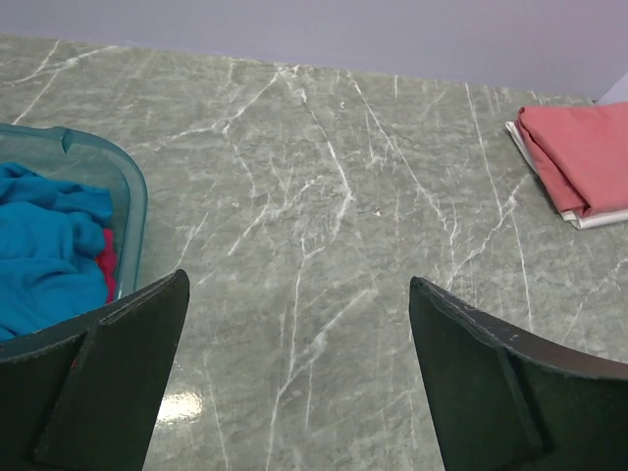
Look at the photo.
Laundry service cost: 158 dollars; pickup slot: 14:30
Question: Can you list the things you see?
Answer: I see a clear bin with blue and red fabric in it, folded red and white cloths, a grey marble-patterned surface, and my two dark gripper fingers.

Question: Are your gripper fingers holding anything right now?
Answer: No, there is nothing between my gripper fingers.

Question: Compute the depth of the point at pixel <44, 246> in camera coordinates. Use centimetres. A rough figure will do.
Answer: 26

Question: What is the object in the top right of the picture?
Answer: It is a folded red cloth on top of a white one.

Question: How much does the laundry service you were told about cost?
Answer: The laundry service costs 158 dollars.

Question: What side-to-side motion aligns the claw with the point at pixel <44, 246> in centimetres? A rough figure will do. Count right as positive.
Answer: -18

